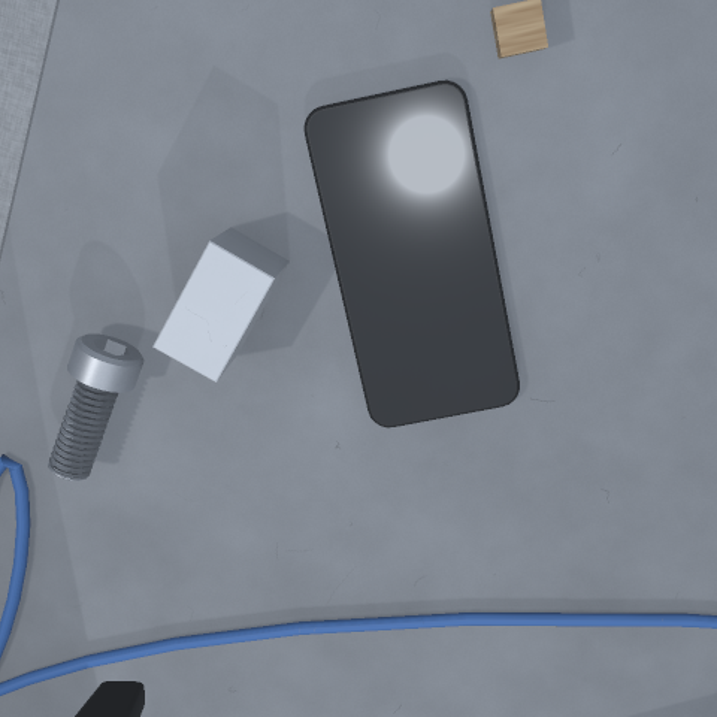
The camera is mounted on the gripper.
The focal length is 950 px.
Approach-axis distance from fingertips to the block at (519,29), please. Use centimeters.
Approx. 28.5 cm.

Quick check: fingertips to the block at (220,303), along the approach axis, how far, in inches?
Roughly 10.4 in.

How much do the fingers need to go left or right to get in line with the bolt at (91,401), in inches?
Maybe 5.8 in to the left.

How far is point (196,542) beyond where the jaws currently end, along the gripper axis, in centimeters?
Roughly 30.8 cm.

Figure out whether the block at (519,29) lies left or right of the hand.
Right, I think.

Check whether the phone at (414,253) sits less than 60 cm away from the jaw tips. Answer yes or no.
Yes

